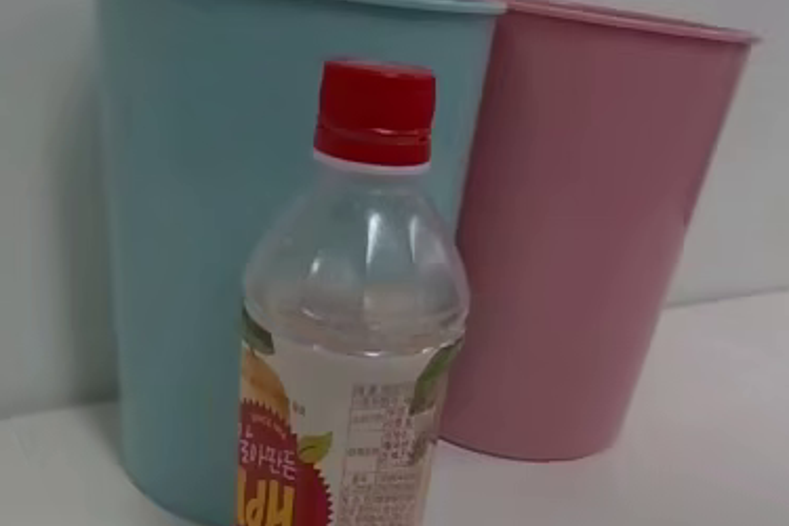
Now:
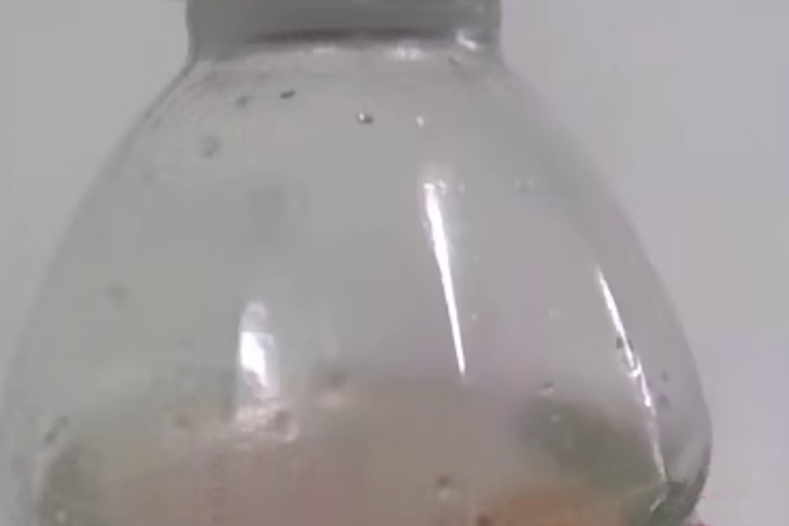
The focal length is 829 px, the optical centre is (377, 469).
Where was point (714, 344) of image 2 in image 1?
out of view
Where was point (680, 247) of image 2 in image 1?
out of view
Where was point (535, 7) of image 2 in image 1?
out of view
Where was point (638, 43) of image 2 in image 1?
out of view
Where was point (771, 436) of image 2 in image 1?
out of view
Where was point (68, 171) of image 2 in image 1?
out of view
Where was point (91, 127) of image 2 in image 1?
out of view
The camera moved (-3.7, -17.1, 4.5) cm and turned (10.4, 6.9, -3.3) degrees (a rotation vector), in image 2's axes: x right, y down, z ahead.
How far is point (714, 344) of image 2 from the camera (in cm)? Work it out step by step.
Same point in image 1: out of view, so can't triangulate
Depth by eye ~ 58.6 cm
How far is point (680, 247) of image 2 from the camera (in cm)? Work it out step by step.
Same point in image 1: out of view, so can't triangulate
Depth by eye ~ 51.4 cm
